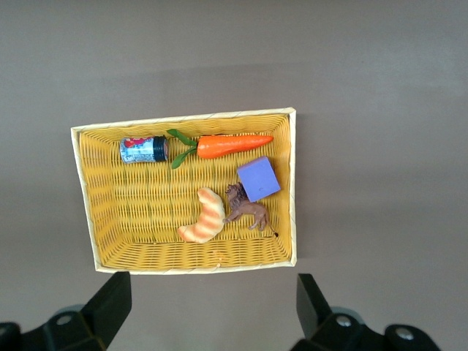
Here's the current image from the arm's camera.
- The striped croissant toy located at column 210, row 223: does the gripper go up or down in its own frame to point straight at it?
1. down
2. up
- 1
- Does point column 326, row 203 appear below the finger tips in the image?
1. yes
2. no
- 2
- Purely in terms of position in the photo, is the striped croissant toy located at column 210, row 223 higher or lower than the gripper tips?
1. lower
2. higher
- 2
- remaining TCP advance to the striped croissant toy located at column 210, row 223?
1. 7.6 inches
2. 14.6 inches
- 2
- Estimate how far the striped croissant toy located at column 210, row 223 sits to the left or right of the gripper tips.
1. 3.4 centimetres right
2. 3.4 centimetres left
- 2
